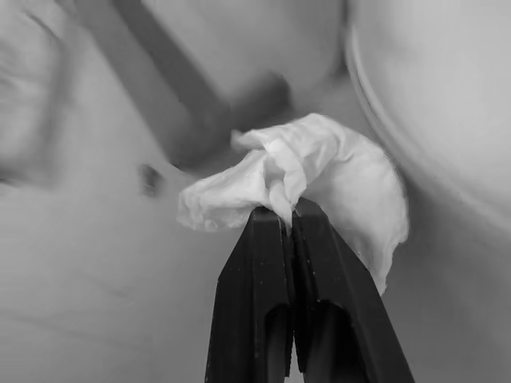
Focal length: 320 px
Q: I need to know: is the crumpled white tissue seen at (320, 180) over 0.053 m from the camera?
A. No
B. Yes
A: B
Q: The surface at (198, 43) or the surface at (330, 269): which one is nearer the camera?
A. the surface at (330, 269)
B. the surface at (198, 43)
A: A
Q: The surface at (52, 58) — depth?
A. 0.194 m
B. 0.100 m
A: A
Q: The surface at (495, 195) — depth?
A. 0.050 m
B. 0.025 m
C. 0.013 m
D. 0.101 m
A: D
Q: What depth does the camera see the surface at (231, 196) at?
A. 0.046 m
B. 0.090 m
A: B
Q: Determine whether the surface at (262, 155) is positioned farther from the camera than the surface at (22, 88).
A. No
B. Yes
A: A
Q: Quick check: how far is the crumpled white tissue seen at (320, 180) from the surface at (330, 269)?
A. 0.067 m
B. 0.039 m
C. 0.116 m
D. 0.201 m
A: B
